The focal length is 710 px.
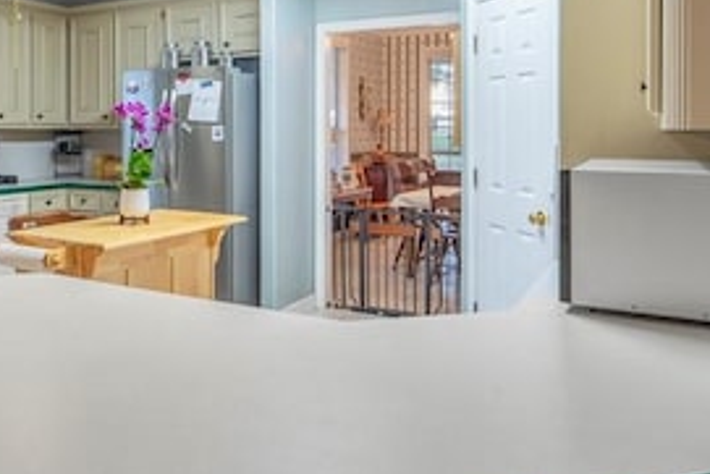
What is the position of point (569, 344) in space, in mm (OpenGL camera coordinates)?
(387, -191, -1445)

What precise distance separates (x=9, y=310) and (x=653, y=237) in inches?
54.4

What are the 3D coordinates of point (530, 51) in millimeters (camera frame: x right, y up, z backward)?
(796, 880, -3392)

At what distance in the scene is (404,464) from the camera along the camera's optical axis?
0.90m

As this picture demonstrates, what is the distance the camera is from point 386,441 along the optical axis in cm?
96

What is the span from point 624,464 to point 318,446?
0.36 metres

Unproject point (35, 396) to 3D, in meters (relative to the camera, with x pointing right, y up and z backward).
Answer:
(-0.48, -0.24, -1.05)

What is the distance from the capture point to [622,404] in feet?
3.77

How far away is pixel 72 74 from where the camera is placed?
5.29m

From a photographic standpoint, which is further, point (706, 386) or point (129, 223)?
point (129, 223)

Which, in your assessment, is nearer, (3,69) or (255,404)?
(255,404)

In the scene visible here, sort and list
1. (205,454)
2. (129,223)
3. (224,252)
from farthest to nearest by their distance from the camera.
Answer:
(224,252), (129,223), (205,454)

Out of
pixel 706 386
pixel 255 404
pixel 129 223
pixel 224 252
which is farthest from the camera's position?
pixel 224 252

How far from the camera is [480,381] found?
1.21 metres

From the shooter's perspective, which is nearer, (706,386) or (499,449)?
(499,449)

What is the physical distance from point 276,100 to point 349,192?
2225mm

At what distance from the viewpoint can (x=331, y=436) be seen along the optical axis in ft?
3.17

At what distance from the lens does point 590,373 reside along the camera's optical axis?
1282mm

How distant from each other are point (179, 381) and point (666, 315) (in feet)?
3.35

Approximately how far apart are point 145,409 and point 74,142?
16.6ft

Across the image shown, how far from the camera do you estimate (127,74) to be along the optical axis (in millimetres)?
4733

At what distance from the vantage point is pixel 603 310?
5.51ft

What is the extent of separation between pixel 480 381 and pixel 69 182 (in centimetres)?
449
